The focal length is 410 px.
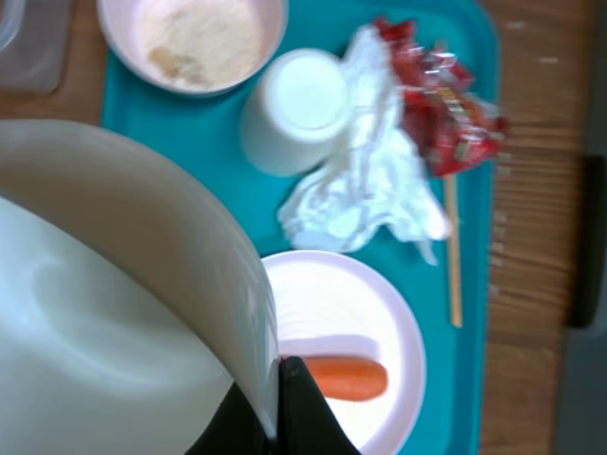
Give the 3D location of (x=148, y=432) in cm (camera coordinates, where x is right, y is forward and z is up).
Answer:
(-4.5, 11.7, -6.0)

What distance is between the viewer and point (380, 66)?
0.291 metres

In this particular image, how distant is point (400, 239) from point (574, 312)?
18.0 centimetres

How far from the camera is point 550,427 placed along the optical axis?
0.373 meters

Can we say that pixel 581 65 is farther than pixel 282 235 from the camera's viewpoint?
Yes

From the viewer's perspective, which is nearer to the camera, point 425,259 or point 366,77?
point 366,77

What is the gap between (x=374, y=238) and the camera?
337mm

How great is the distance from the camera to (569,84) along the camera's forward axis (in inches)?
15.15

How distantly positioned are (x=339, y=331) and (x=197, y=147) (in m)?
0.180

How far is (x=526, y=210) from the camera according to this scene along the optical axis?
372mm

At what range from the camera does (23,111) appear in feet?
0.928

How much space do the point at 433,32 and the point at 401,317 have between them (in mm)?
237

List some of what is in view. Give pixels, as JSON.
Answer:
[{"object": "empty white bowl", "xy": [47, 291]}]

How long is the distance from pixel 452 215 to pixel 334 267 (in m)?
0.110

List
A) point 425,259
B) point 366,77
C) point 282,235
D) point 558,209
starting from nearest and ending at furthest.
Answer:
1. point 366,77
2. point 282,235
3. point 425,259
4. point 558,209

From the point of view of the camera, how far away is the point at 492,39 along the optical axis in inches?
13.74

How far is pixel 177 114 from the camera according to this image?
304 millimetres

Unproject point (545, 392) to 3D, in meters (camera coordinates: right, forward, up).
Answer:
(0.212, 0.373, -0.145)
